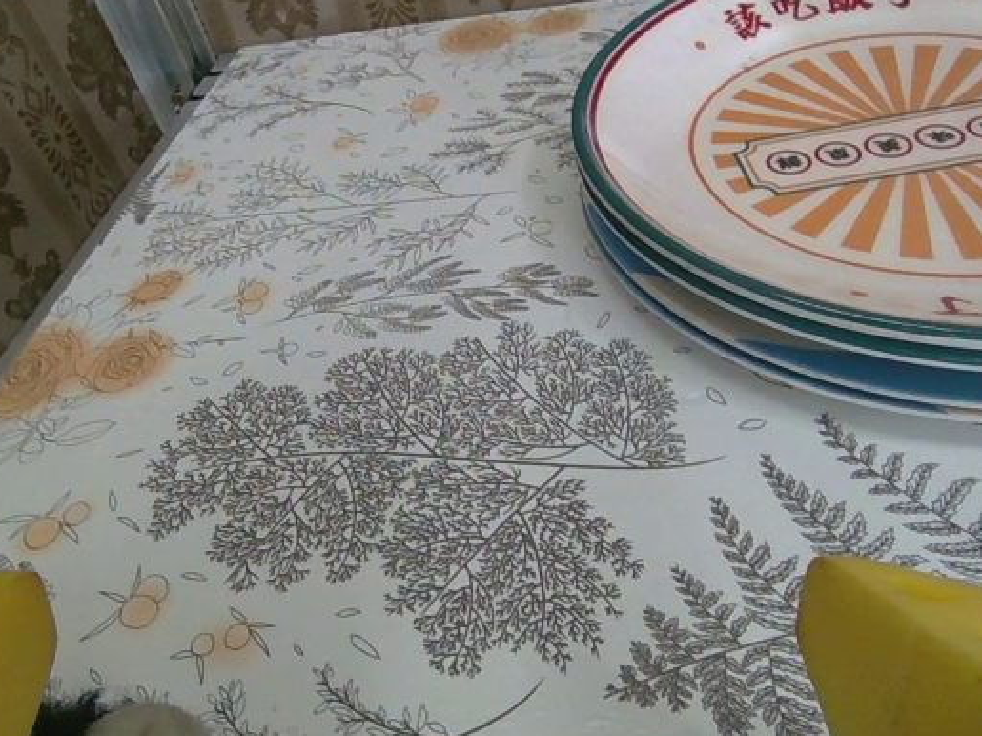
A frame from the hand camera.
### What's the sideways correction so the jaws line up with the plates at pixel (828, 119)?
right 13.3 cm

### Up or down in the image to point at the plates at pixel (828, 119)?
up

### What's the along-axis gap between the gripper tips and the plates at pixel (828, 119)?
17.2 cm

